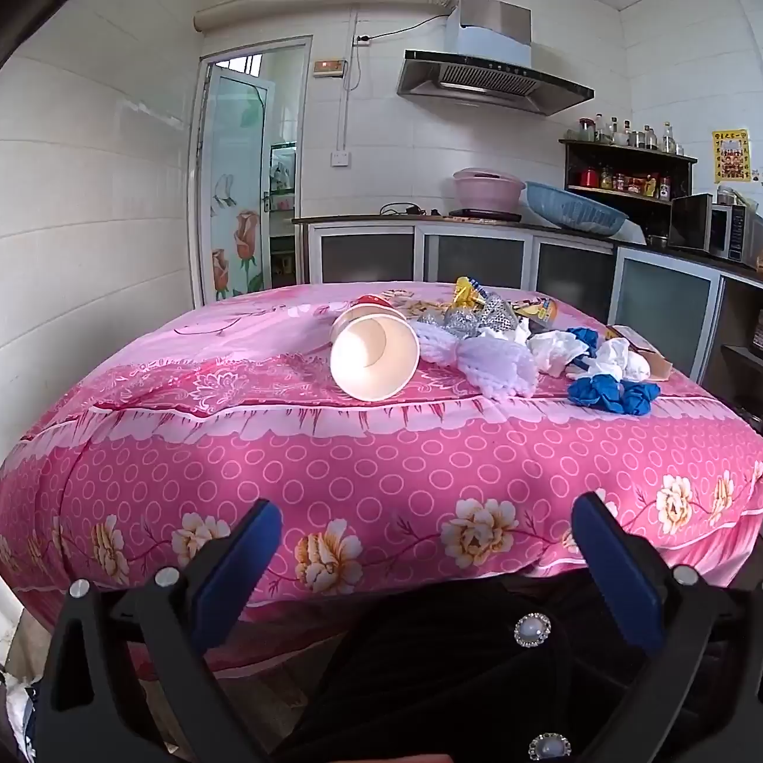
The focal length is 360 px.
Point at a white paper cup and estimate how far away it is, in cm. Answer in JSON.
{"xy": [375, 348], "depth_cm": 29.7}
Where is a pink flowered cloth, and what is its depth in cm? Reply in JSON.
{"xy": [222, 409], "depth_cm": 27.0}
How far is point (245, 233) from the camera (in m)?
2.00
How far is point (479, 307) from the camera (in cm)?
48.6
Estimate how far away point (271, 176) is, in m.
2.06
